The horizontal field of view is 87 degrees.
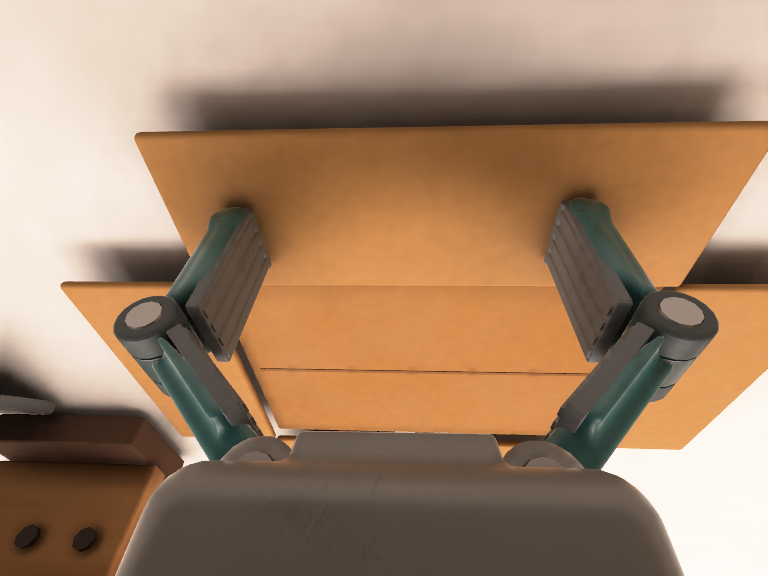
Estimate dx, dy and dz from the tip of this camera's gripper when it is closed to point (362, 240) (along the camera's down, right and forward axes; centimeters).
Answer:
(0.2, -1.4, 0.3)

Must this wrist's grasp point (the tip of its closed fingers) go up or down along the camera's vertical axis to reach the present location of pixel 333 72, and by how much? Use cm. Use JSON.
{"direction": "up", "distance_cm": 4.5}

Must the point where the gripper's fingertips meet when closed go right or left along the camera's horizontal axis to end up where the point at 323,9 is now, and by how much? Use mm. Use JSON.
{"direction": "left", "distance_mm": 23}

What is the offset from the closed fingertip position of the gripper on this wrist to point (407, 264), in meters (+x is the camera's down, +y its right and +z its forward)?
(0.010, 0.002, 0.009)

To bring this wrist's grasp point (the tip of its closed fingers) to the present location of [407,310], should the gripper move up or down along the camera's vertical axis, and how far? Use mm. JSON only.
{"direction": "down", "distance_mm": 28}

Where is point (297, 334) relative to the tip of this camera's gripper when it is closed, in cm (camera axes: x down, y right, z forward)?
(4.0, -4.7, 5.1)

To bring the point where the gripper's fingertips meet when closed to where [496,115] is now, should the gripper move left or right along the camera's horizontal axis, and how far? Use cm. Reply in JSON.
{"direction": "right", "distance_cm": 2.8}

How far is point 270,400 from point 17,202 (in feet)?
0.471

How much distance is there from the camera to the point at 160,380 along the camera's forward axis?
0.308 feet

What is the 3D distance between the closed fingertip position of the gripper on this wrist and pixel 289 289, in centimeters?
5.8

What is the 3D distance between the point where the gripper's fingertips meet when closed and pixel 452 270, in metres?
0.024

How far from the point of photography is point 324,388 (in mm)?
216

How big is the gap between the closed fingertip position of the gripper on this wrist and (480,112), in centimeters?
4.4

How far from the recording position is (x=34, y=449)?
0.258m

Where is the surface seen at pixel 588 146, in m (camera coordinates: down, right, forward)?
(-0.039, 0.057, 0.112)

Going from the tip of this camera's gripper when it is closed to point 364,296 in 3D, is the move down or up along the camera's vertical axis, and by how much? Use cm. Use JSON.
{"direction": "down", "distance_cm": 2.2}

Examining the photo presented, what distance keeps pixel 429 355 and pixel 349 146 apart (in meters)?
0.111

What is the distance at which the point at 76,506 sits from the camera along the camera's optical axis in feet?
0.814

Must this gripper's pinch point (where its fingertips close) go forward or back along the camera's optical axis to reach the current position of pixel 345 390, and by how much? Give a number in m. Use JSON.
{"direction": "forward", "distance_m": 0.082}

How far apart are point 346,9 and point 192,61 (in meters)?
0.048
